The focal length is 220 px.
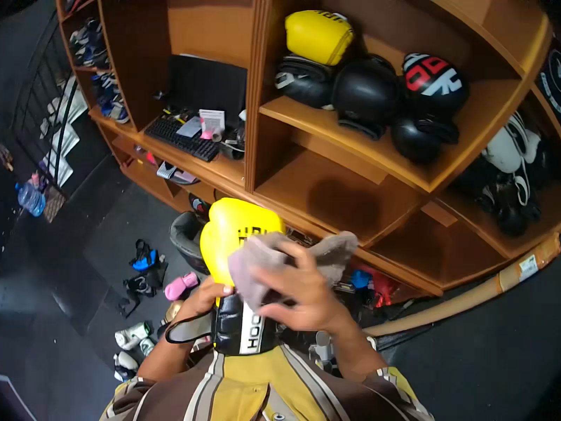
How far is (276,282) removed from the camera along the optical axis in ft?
0.824

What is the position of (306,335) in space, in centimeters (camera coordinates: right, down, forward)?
(7.6, 36.1, 54.6)

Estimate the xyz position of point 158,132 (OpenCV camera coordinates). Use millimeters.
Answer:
(-596, -382, 886)

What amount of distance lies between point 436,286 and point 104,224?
2414mm

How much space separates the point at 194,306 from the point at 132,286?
1.347 metres

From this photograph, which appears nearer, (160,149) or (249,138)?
(249,138)

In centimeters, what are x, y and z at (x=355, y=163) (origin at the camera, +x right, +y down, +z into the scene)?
(34.9, -21.4, 93.8)

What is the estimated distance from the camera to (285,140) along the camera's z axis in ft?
3.120

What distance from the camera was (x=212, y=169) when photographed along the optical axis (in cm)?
84.7

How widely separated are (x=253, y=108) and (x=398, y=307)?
1212 millimetres

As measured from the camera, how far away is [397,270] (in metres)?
0.744

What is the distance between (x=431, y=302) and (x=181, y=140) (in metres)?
1.468

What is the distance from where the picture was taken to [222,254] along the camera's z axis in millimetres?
338

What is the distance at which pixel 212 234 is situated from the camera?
1.126 feet

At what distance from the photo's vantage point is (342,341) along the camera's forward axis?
11.36 inches

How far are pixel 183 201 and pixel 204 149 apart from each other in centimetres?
80.0

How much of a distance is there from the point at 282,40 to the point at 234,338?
0.606 metres

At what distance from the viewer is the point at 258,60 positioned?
0.375 metres

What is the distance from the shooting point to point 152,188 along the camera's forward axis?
5.203 feet
